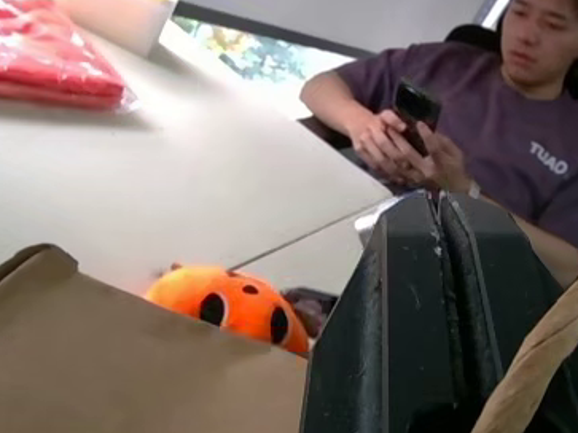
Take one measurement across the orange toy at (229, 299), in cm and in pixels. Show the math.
Physical size ≈ 7.7 cm
Opposite edges: (162, 276), (301, 324)
Apparent size = sqrt((301 - 162)^2 + (324 - 276)^2) = 147 px
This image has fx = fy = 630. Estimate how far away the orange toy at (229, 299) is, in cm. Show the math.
Distance from the camera = focal length * physical size / apparent size = 630 * 7.7 / 147 = 33.0 cm
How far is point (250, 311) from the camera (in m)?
0.323
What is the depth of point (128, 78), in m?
0.595
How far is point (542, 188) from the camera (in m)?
1.085
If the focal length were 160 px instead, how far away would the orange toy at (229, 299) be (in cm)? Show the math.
Distance from the camera = focal length * physical size / apparent size = 160 * 7.7 / 147 = 8.4 cm
